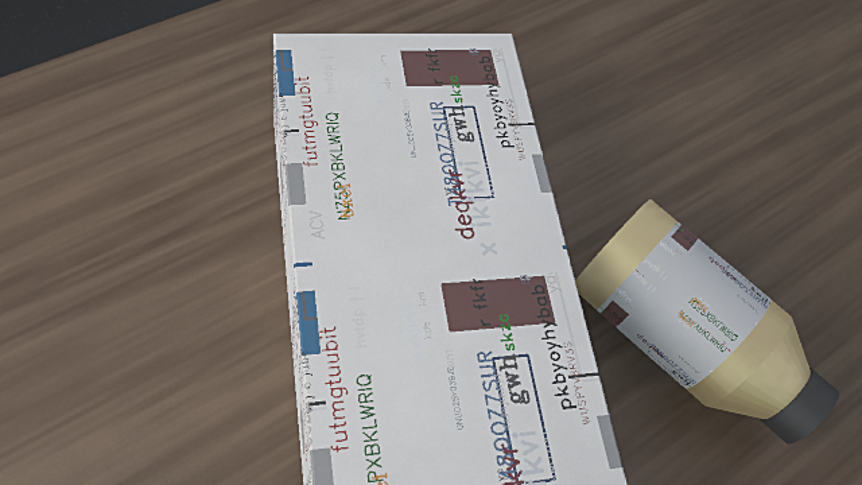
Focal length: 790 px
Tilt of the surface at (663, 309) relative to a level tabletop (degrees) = 49
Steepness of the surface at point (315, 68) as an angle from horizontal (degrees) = 0
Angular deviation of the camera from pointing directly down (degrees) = 29
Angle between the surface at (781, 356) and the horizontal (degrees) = 32
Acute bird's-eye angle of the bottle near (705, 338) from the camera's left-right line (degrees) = 43
